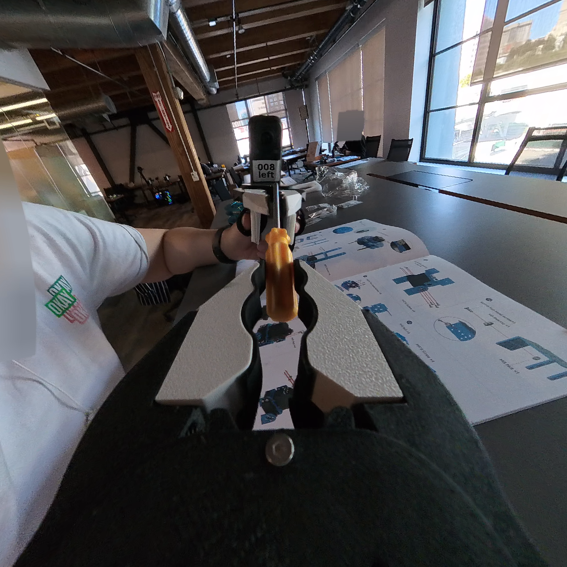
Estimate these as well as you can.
Any idea how far the dark table at x=460, y=221 is from the open instruction manual at x=445, y=322?
Answer:
The straight-line distance between the dark table at x=460, y=221 and the open instruction manual at x=445, y=322 is 28 cm.
Between the open instruction manual at x=445, y=322 and the spot at x=122, y=32, what's closest to the camera?
Answer:
Between the open instruction manual at x=445, y=322 and the spot at x=122, y=32, the one more in the foreground is the open instruction manual at x=445, y=322.
The spot at x=441, y=285 to the screwdriver at x=280, y=285, how far?
Answer:
Going straight from the spot at x=441, y=285 to the screwdriver at x=280, y=285 covers 24 cm.
Who's closer to the camera, the screwdriver at x=280, y=285 or the dark table at x=460, y=221?
Answer:
Between the screwdriver at x=280, y=285 and the dark table at x=460, y=221, the one closer to the camera is the screwdriver.
Which one's nearer, the spot at x=551, y=106 or the spot at x=233, y=289?
Answer:
Between the spot at x=551, y=106 and the spot at x=233, y=289, the one more in the foreground is the spot at x=233, y=289.
